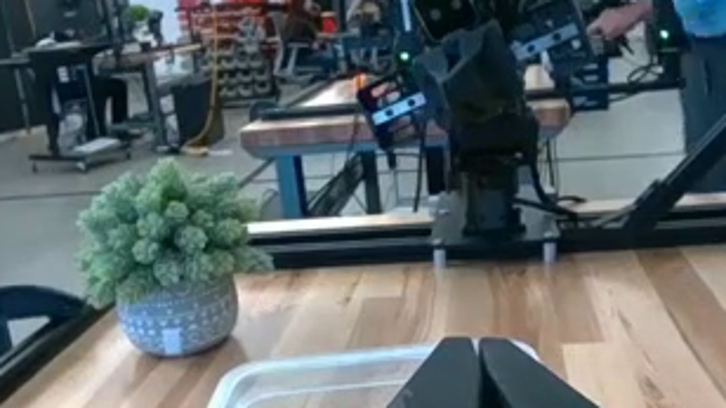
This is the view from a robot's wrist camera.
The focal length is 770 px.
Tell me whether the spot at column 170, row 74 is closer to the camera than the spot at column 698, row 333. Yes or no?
no
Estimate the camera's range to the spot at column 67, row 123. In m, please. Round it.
5.7
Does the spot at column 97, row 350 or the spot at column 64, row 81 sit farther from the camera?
spot at column 64, row 81
